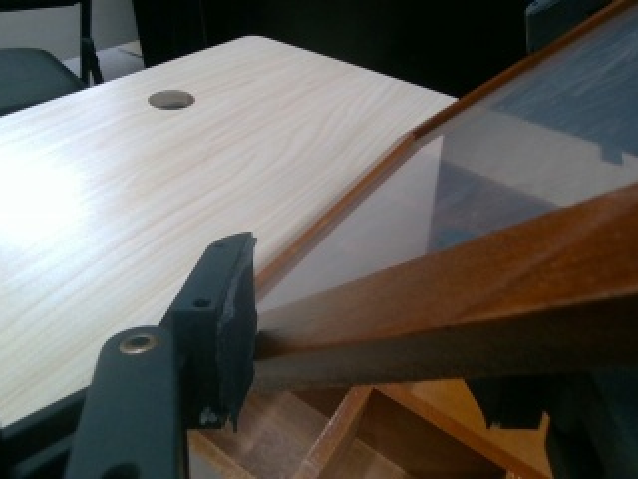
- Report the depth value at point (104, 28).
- It's about 1905 mm away.
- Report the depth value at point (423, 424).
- It's about 182 mm away.
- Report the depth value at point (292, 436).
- It's about 213 mm away.
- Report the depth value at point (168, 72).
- It's about 522 mm away.
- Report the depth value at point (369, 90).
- It's about 544 mm away.
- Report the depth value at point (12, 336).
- It's about 234 mm away.
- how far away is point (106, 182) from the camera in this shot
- Point (106, 182) sits about 345 mm away.
